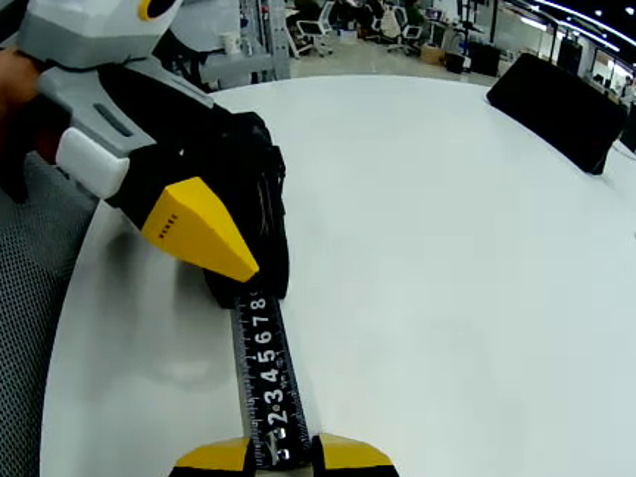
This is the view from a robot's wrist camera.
camera range to the spot at 205,389 ... 128 millimetres
camera range to the spot at 312,306 ... 163 millimetres
camera range to the spot at 315,178 ... 250 millimetres
camera range to the spot at 371,84 ... 458 millimetres
camera range to the spot at 111,49 ... 110 millimetres
